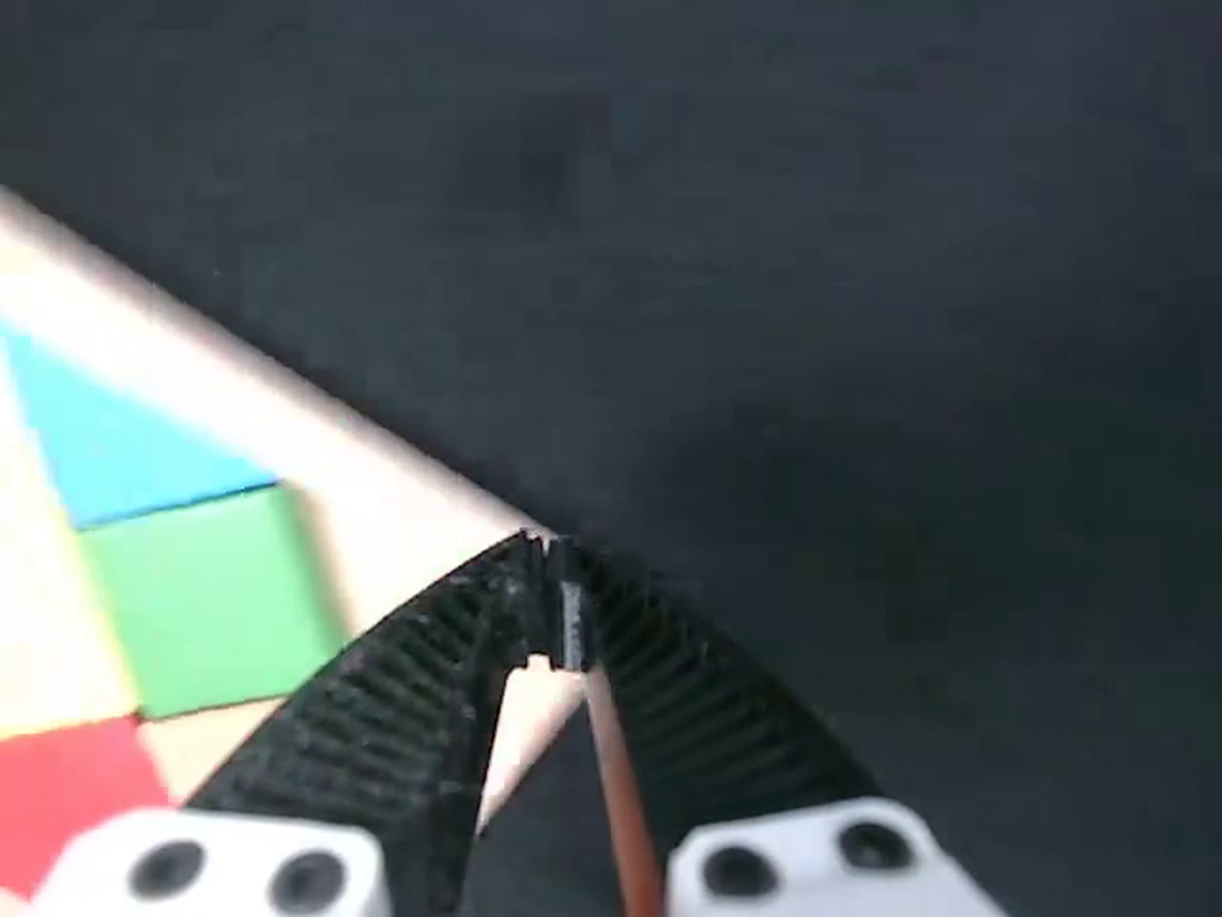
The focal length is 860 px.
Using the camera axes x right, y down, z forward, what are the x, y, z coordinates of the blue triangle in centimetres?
(-7.5, 0.2, 13.7)
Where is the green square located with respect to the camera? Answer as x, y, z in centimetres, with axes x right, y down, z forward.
(-6.4, 2.4, 14.4)
